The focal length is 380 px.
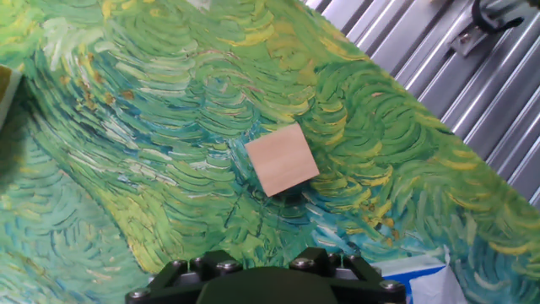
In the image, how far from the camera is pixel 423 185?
0.471 meters

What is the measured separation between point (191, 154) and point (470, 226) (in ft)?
1.161

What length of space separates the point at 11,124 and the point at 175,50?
0.641ft

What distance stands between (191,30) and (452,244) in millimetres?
407

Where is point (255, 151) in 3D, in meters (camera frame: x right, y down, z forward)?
(-0.018, 0.003, 0.394)

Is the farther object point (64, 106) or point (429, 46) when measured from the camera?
point (429, 46)

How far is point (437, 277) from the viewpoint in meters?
0.419

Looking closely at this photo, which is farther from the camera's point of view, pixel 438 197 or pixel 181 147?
pixel 438 197

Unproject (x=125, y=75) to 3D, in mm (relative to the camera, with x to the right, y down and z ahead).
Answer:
(-167, -83, 435)

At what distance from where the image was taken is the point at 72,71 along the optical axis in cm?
42.8

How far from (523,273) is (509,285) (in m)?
0.024

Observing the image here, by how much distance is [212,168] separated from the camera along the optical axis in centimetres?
44.4

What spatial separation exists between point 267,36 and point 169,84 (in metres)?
0.127

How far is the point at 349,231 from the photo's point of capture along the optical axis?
0.460 meters

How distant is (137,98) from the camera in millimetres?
435

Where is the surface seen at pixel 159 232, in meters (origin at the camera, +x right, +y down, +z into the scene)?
(-0.129, 0.096, 0.435)

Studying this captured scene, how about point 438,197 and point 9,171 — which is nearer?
point 9,171

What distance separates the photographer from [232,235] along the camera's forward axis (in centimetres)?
44.6

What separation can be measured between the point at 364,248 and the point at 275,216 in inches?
4.52

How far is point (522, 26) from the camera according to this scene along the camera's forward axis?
0.493 metres

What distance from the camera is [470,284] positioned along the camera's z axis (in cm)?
47.7
